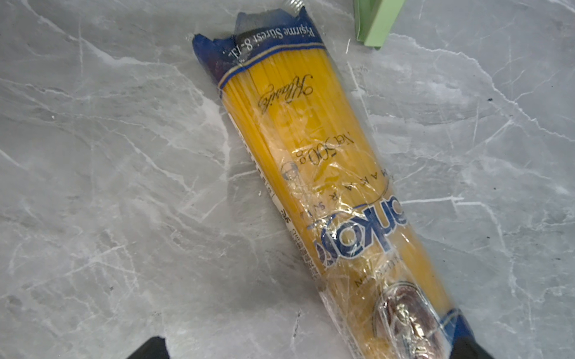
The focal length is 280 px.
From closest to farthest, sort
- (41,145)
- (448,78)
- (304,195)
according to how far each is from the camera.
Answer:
(304,195) → (41,145) → (448,78)

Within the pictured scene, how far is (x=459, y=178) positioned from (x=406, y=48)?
0.097 m

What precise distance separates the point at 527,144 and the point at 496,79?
52 millimetres

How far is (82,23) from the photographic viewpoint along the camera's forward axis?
0.194 meters

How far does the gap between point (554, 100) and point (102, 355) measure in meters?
0.342

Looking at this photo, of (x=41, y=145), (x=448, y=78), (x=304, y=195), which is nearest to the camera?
(x=304, y=195)

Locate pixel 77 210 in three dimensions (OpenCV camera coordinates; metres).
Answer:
(-0.117, 0.017, 0.168)

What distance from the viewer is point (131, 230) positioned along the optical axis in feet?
0.548

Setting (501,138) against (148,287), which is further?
(501,138)

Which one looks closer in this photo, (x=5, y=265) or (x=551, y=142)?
(x=5, y=265)

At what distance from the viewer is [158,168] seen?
17.6cm

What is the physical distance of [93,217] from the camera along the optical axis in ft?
0.551

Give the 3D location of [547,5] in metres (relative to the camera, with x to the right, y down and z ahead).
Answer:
(0.220, -0.137, 0.220)

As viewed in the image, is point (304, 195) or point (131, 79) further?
point (131, 79)

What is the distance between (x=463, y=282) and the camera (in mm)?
168

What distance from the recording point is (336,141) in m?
0.147

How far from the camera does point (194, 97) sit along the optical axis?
0.187 meters

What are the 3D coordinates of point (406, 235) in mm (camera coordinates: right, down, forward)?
(65, 29, 144)

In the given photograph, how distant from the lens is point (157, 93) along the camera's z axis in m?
0.186

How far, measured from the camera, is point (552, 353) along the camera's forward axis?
161 millimetres

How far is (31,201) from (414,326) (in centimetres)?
21.5

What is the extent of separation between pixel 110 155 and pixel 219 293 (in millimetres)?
100

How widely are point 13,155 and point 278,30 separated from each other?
0.541 ft
